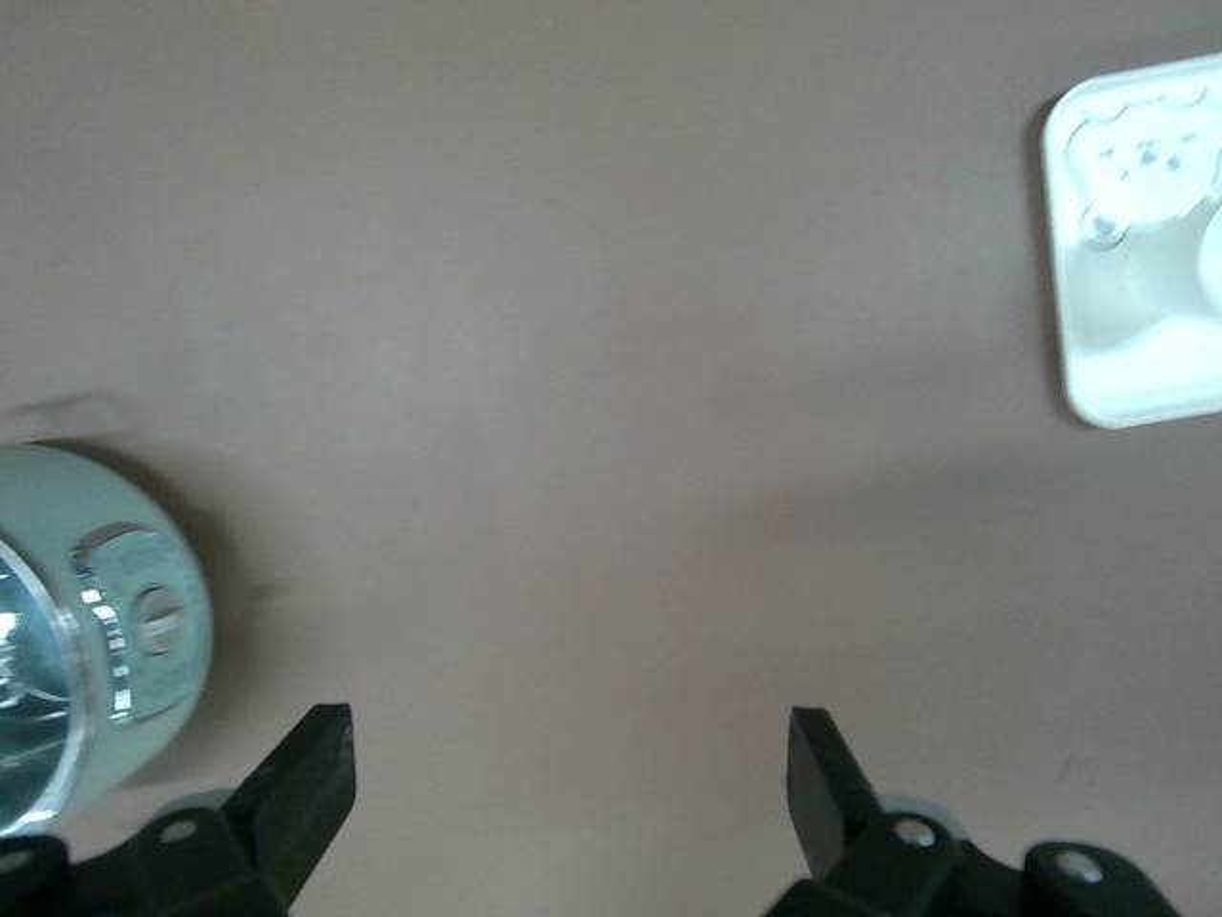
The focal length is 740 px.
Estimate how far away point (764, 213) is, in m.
0.489
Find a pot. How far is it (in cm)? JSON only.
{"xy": [96, 633], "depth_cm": 41.2}
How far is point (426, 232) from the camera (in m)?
0.497
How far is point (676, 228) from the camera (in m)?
0.492
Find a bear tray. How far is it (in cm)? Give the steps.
Pixel: (1146, 251)
Opposite edges: (1131, 71), (1131, 426)
Size in pixels = 426 - 71 = 355 px
Actual size ≈ 22.7 cm
Depth = focal length * actual size / size in pixels = 740 * 22.7 / 355 = 47.3 cm
